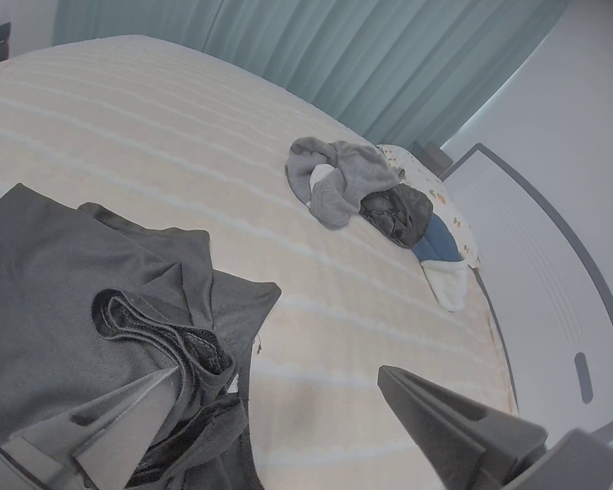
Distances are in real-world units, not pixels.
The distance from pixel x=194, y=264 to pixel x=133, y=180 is 142 mm.
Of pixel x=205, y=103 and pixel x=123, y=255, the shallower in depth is pixel x=123, y=255.
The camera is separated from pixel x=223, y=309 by 164 mm.
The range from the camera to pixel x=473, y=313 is 564 mm.
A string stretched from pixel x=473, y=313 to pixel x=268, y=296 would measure 694 mm.
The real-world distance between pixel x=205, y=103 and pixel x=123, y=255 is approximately 440 mm.
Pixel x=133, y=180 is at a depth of 197 mm.
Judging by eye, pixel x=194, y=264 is 167 mm from the camera.
